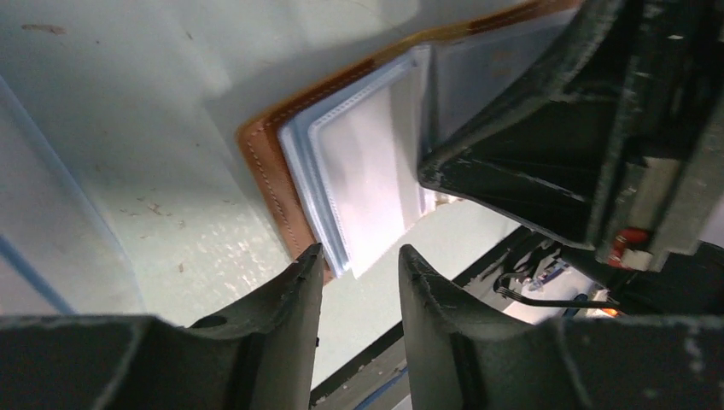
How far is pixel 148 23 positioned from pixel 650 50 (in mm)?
127

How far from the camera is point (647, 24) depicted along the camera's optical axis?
0.087m

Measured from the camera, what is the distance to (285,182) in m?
0.142

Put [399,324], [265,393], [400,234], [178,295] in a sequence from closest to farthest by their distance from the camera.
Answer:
[265,393] < [178,295] < [400,234] < [399,324]

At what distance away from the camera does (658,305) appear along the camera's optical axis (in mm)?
297

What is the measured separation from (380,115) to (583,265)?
310 mm

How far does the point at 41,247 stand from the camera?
106 mm

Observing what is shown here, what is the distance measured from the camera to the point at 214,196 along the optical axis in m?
0.130

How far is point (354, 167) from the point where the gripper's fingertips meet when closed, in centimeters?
3.6

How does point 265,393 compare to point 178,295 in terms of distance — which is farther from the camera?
point 178,295

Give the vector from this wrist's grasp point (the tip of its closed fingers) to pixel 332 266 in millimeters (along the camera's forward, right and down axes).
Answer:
(26, -14, 10)

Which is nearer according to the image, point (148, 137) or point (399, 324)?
point (148, 137)

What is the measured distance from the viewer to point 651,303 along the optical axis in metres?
0.302

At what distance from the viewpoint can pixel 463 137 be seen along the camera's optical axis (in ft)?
0.497

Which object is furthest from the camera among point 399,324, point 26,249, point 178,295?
point 399,324

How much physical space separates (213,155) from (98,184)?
33 mm

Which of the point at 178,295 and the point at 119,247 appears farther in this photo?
the point at 178,295

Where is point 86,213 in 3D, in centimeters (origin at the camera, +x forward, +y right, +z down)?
(10.8, -8.3, 0.2)

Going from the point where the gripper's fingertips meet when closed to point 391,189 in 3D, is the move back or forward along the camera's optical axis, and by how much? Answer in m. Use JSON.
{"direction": "forward", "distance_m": 0.029}

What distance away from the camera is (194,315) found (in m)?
0.154

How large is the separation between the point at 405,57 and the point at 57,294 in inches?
5.72

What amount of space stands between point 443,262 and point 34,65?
9.51 inches

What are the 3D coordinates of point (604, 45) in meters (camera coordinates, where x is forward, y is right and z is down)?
(0.105, 0.069, -0.046)

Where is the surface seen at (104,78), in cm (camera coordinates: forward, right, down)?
(9.4, -6.7, -3.3)

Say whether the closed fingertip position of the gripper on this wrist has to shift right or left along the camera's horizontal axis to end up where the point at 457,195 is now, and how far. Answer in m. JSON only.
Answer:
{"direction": "right", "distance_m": 0.046}

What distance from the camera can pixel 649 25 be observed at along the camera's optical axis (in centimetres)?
8.7

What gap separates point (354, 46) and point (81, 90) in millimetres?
84
